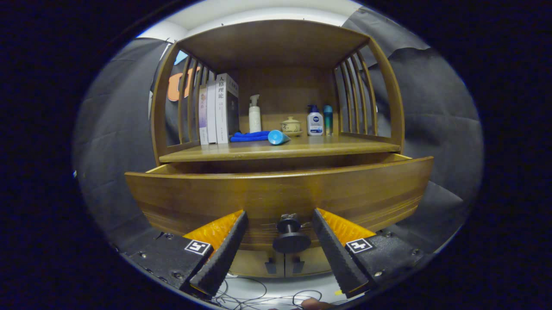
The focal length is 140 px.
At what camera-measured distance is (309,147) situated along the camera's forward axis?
24.6 cm

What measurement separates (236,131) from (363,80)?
19.85 inches

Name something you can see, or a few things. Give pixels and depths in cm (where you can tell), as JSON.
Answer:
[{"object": "slim teal bottle", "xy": [328, 119], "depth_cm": 52.3}, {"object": "flat wooden countertop shelf", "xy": [280, 150], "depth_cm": 22.0}, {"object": "white pump bottle", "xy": [254, 115], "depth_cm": 48.6}, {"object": "folded blue cloth", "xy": [249, 137], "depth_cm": 41.7}, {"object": "small round black drawer knob", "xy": [291, 235]}, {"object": "small lidded ceramic cup", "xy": [291, 125], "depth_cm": 47.2}]

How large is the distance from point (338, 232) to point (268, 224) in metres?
0.087

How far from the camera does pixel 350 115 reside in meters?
0.435

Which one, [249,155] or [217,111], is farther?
[217,111]

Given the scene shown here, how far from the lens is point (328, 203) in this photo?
5.63 inches

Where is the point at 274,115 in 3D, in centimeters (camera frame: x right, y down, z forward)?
(-2.3, -19.4, 53.8)

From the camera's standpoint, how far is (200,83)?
350 millimetres

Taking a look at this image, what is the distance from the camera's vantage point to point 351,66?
34.6 centimetres

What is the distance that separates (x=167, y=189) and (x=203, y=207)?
0.064 m

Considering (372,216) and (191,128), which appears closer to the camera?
(372,216)

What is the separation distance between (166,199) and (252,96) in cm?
49.6

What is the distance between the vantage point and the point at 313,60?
0.412m

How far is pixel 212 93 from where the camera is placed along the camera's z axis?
1.181 ft

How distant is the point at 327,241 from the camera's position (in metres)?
0.087

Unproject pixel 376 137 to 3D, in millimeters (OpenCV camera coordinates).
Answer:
(261, -59, 307)

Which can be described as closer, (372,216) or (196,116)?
(372,216)
